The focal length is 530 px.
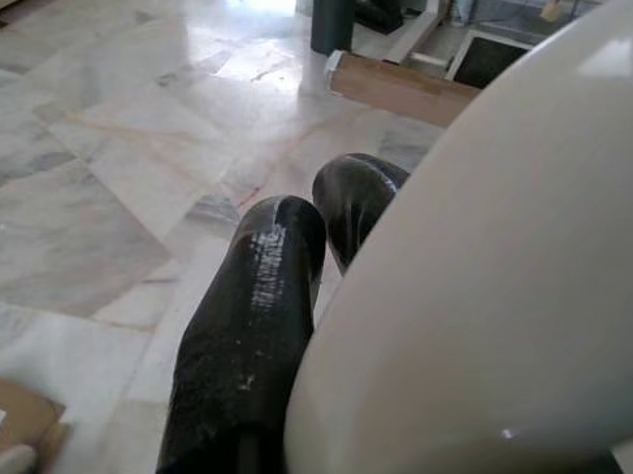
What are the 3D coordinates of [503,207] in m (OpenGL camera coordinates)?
(0.023, 0.004, -0.067)

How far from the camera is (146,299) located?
909 mm

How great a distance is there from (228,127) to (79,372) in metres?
0.648

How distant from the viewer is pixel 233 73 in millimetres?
1378

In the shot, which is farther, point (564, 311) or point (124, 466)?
point (124, 466)

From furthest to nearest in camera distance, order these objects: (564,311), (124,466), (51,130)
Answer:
(51,130) → (124,466) → (564,311)

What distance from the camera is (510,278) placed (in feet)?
0.221

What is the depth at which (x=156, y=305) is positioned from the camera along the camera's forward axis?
0.903 metres

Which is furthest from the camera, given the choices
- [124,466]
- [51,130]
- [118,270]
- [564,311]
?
[51,130]

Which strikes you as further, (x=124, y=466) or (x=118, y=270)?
(x=118, y=270)

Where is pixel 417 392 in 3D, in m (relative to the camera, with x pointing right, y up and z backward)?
(0.014, -0.022, -0.076)

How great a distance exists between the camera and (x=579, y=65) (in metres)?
0.065

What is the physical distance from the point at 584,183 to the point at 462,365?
0.028 m

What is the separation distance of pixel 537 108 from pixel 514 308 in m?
0.025

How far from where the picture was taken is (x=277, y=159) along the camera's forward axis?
1161mm

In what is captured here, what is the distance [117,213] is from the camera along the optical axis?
1034 mm

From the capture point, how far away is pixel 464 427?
0.072 meters

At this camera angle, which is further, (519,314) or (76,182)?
(76,182)

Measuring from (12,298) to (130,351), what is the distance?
0.824 feet

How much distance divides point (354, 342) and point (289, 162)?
1085mm

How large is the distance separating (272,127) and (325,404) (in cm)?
118.8

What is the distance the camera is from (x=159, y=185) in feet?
3.582

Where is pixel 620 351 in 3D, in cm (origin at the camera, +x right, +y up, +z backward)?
(3.4, -1.3, -6.2)
